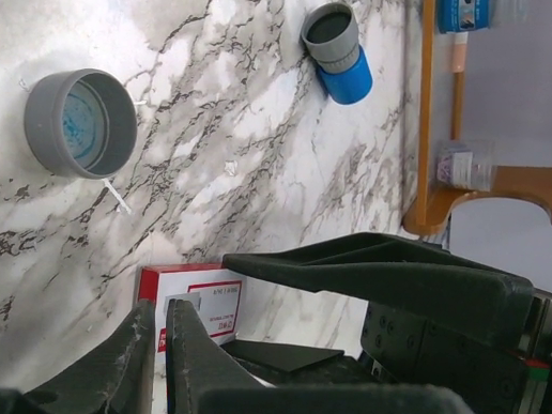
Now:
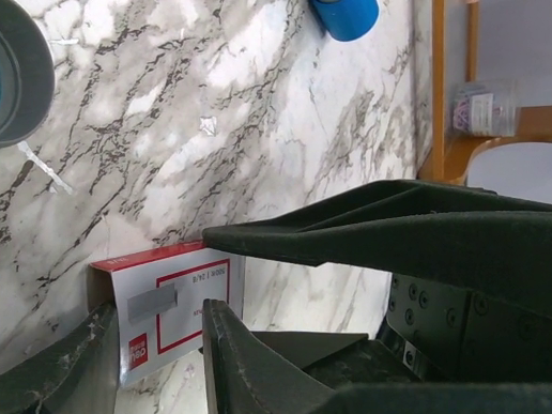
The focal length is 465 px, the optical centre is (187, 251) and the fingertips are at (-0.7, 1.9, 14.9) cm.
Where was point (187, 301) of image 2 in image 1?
[207, 308]
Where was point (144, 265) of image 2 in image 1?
[178, 273]
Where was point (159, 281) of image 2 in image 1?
[190, 288]
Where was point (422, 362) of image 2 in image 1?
[386, 375]
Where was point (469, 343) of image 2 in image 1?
[422, 359]
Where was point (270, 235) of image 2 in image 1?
[280, 266]
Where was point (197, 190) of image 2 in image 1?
[218, 219]
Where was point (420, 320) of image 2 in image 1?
[387, 344]
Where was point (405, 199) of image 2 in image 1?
[384, 249]
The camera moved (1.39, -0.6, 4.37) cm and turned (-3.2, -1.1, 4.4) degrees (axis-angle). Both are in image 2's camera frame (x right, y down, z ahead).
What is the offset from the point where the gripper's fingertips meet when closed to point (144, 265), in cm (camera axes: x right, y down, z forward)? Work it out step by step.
Same point in image 1: (178, 273)
Lens distortion: small
With the camera's turn undone = (178, 273) rotated by (3.2, 1.1, -4.4) degrees = (188, 247)
Shift in x = 188 − 144 = 44 px
Pixels from centre = 188 − 187 = 1 px
Depth = (focal length × move right − pixels from centre × move ahead) ÷ shift = (465 × 1.39 − 1 × 4.37) ÷ 44 = (646.35 − 4.37) ÷ 44 = 641.98 ÷ 44 = 14.6 cm
Right of the camera = (x − centre x) × depth ÷ focal length = (144 − 187) × 14.6 ÷ 465 = -1.4 cm
Down from the camera = (y − centre y) × depth ÷ focal length = (265 − 251) × 14.6 ÷ 465 = 0.4 cm
Offset = (right, down, depth) − fingertips = (-1.4, 0.4, 14.6) − (-0.7, 1.9, 14.9) = (-0.7, -1.5, -0.3) cm
Between the fingers? maybe
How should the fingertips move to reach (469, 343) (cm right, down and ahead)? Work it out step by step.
Same point in image 1: (422, 359)
Lens distortion: small
With the camera's turn undone = (422, 359) rotated by (3.2, 1.1, -4.4) degrees = (437, 314)
Shift in x = 437 − 469 = -32 px
Pixels from centre = 437 − 187 = 250 px
Depth = (focal length × move right − pixels from centre × move ahead) ÷ shift = (465 × 1.39 − 250 × 4.37) ÷ (-32) = (646.35 − 1092.5) ÷ (-32) = -446.15 ÷ (-32) = 13.9 cm
Right of the camera = (x − centre x) × depth ÷ focal length = (469 − 187) × 13.9 ÷ 465 = 8.4 cm
Down from the camera = (y − centre y) × depth ÷ focal length = (343 − 251) × 13.9 ÷ 465 = 2.8 cm
Offset = (right, down, depth) − fingertips = (8.4, 2.8, 13.9) − (-0.7, 1.9, 14.9) = (9.1, 0.9, -1.0) cm
Between the fingers? no
